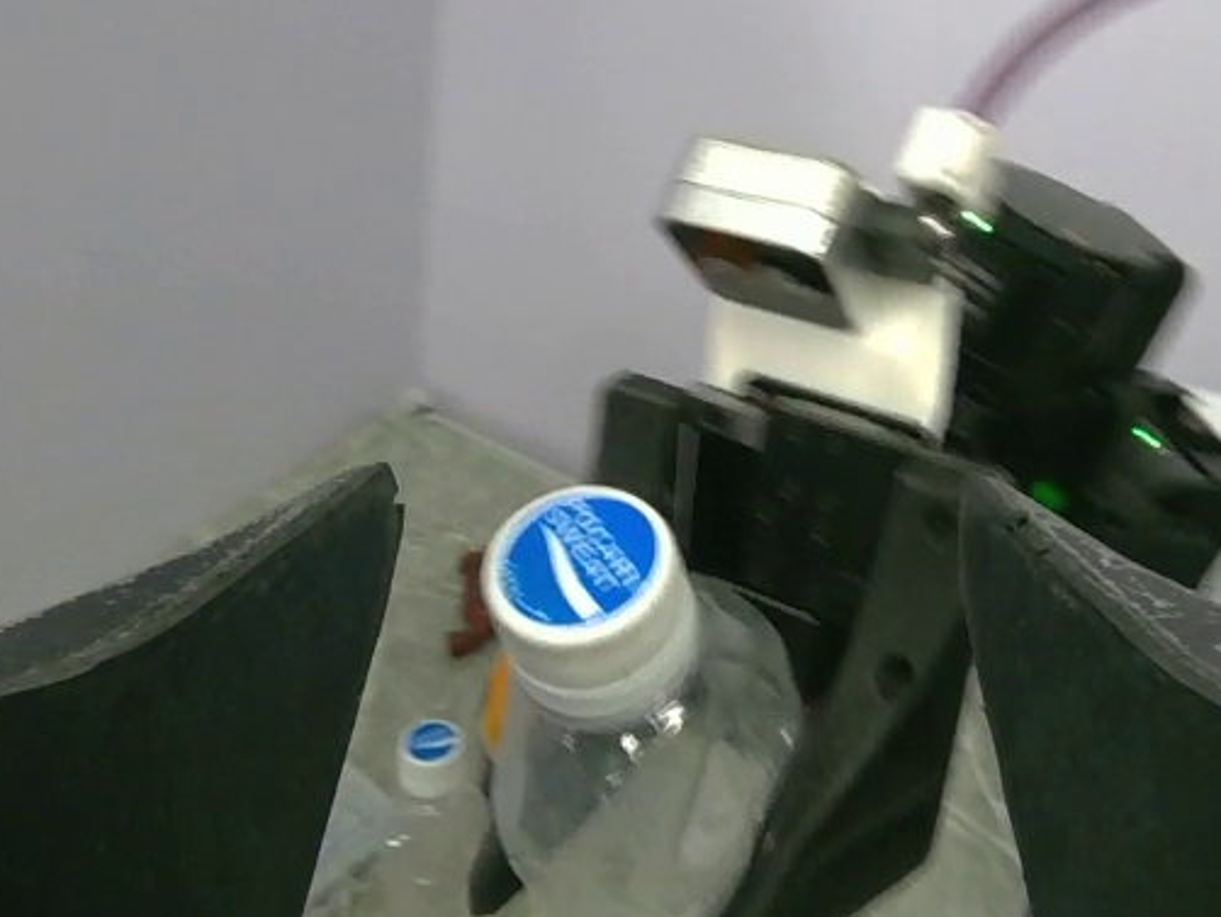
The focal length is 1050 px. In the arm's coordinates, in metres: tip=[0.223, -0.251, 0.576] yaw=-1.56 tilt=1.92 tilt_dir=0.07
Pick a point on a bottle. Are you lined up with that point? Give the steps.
Bottle: at (655, 704)
Where the gripper would land if lowered vertically: (660, 579)
Offset right in the picture ≈ 0.003 m
Offset up in the picture ≈ -0.004 m
Picture right, in the arm's axes = (cos(yaw), sin(yaw)) = (cos(-1.56), sin(-1.56)) = (0.011, -1.000)
Picture up, in the arm's axes = (-sin(yaw), cos(yaw)) = (1.000, 0.011)
Move = offset right × picture right + offset up × picture up = 0.003 × (0.011, -1.000) + (-0.004) × (1.000, 0.011) = (-0.004, -0.003) m
New position = tip + move = (0.223, -0.251) + (-0.004, -0.003) = (0.219, -0.254) m
Distance to move = √((-0.004)² + (-0.003)²) = 0.005 m
Lined up (within 0.02 m)? 0.005 < 0.02, so yes
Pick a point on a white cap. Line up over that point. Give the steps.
White cap: at (582, 577)
Where the gripper would land if lowered vertically: (660, 579)
Offset right in the picture ≈ -0.011 m
Offset up in the picture ≈ 0.001 m
Picture right, in the arm's axes = (cos(yaw), sin(yaw)) = (cos(-1.56), sin(-1.56)) = (0.011, -1.000)
Picture up, in the arm's axes = (-sin(yaw), cos(yaw)) = (1.000, 0.011)
Move = offset right × picture right + offset up × picture up = -0.011 × (0.011, -1.000) + 0.001 × (1.000, 0.011) = (0.001, 0.011) m
New position = tip + move = (0.223, -0.251) + (0.001, 0.011) = (0.224, -0.240) m
Distance to move = √(0.001² + 0.011²) = 0.011 m
Lined up before the move (within 0.02 m)? 0.011 < 0.02, so yes
